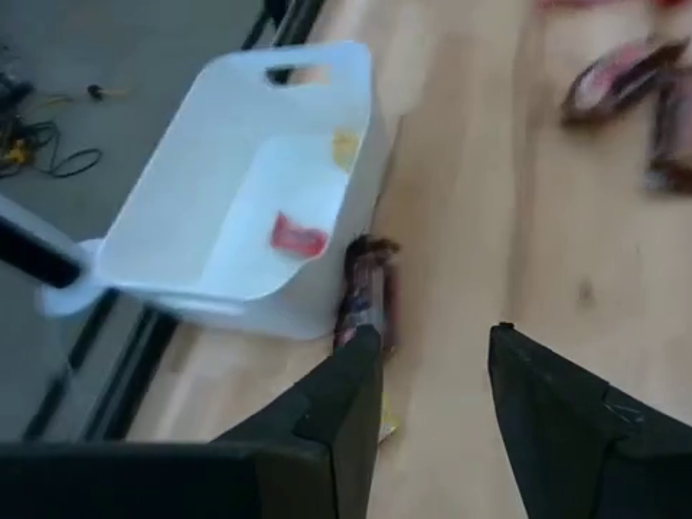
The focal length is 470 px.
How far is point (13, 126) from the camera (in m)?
2.372
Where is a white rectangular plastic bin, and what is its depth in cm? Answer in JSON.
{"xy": [241, 166], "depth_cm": 38.5}
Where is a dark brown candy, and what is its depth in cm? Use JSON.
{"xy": [616, 80], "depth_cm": 31.4}
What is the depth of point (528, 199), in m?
0.314
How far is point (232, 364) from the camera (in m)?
0.310
